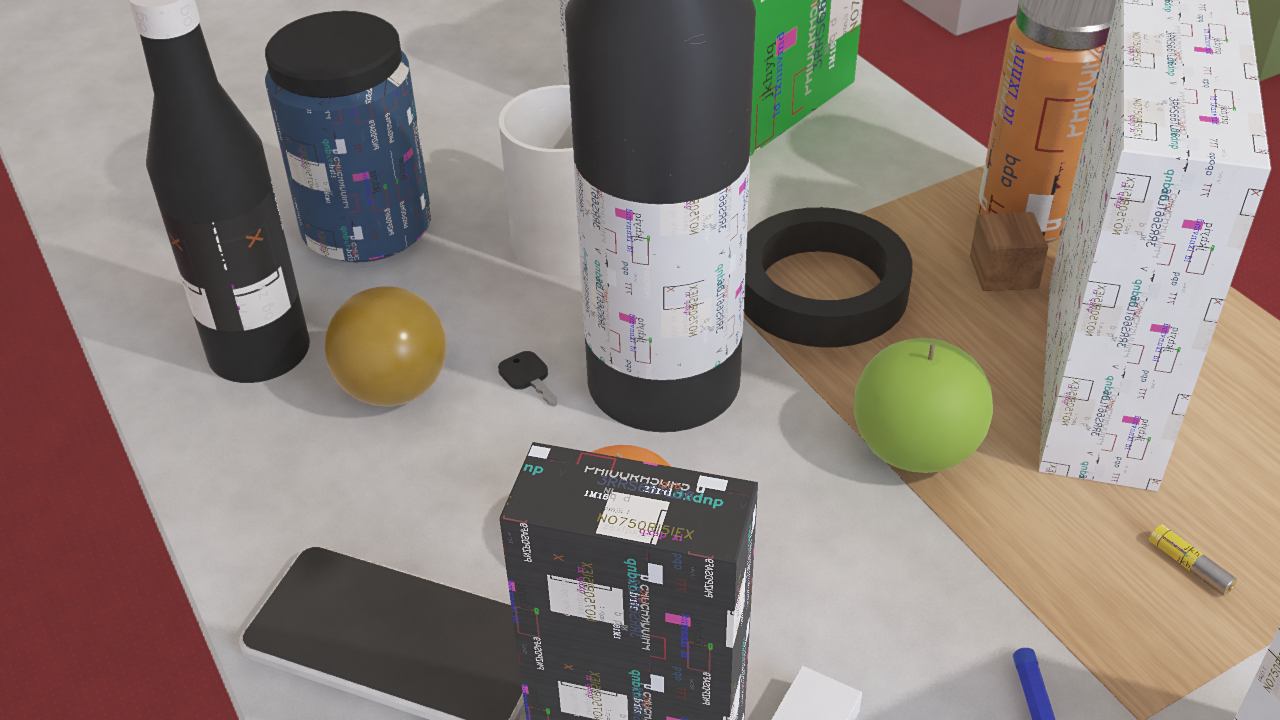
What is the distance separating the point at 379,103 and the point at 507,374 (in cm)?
17.5

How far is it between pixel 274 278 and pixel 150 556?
3.587 feet

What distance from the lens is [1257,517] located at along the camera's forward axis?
2.323ft

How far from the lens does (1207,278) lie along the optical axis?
24.71 inches

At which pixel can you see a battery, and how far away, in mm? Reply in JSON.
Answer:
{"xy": [1193, 560], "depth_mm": 677}

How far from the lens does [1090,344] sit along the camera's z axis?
669 millimetres

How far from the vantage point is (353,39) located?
2.671ft

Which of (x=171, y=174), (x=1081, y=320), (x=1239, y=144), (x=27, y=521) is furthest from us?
(x=27, y=521)

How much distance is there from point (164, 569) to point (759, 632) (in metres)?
1.245

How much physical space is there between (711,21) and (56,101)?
24.70 inches

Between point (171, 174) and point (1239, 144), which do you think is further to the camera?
point (171, 174)

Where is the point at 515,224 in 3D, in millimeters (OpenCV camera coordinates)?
(-77, -84, 857)

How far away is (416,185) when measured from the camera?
0.864m

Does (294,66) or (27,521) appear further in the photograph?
(27,521)

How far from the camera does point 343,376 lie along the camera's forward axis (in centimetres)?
74.7

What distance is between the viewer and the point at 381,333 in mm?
736

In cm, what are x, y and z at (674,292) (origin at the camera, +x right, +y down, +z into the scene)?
(1.7, -3.4, 69.4)

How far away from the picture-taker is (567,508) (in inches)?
19.28
